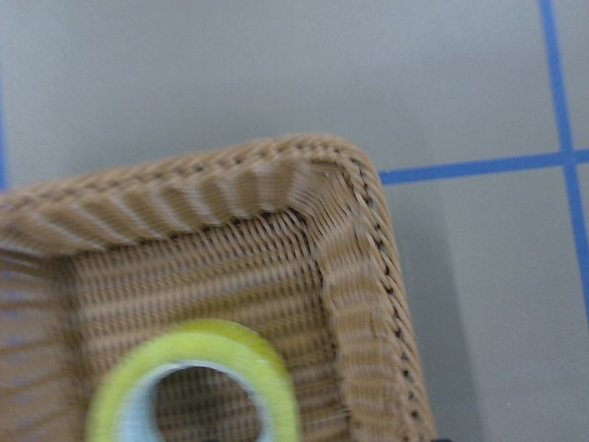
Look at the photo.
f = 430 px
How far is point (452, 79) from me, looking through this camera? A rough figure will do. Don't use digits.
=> Three hundred fifty-seven millimetres
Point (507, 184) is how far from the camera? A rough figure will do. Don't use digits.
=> Three hundred forty-nine millimetres
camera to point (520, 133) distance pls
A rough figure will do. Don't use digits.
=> Three hundred fifty-three millimetres
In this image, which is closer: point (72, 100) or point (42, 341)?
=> Point (42, 341)
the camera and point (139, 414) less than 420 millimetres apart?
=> Yes
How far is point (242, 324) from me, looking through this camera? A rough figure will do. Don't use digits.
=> Three hundred thirteen millimetres
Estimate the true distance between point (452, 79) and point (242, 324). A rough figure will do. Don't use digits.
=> Two hundred sixty-two millimetres
